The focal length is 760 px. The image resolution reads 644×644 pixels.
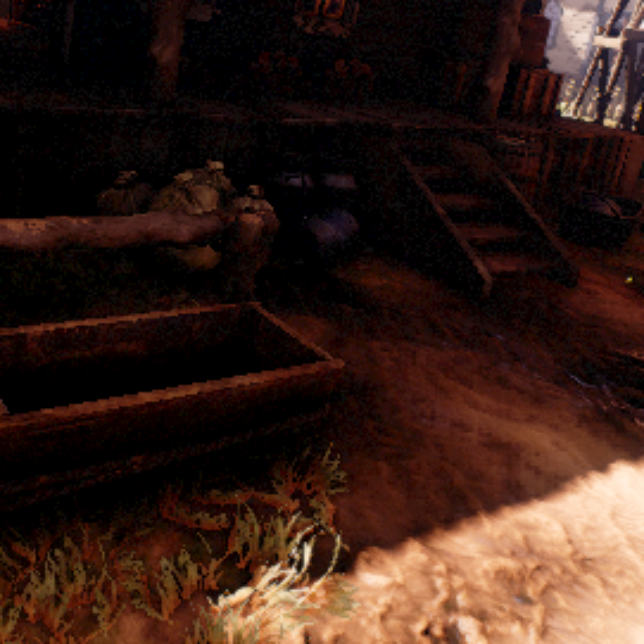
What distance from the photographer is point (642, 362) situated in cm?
566

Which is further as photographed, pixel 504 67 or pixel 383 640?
pixel 504 67

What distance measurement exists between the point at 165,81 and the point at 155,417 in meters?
3.58

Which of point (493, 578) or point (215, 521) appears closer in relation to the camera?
point (215, 521)

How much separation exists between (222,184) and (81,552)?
355 centimetres

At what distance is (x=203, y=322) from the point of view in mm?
3597

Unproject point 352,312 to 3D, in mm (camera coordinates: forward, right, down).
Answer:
(5404, 186, -97)

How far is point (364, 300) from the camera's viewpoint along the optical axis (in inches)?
223

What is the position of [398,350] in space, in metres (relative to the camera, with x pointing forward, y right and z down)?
(4.96, 0.44, 0.14)

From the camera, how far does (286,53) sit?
8415mm

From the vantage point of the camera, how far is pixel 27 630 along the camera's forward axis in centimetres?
239

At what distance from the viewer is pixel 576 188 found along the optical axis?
366 inches

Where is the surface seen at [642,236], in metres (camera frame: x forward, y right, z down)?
(8.84, 3.39, -1.00)

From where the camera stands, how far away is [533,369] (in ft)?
16.9

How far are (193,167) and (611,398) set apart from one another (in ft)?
11.0

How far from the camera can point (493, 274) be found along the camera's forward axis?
6263 mm

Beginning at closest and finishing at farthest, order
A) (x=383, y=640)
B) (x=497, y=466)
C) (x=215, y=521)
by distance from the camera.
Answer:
(x=383, y=640)
(x=215, y=521)
(x=497, y=466)

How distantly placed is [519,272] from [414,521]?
3533 mm

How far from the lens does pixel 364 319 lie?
533 cm

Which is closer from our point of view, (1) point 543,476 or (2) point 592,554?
(2) point 592,554

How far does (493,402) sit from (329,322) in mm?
1152

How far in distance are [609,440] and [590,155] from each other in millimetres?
6119

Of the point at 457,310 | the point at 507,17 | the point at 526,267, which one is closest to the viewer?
the point at 457,310
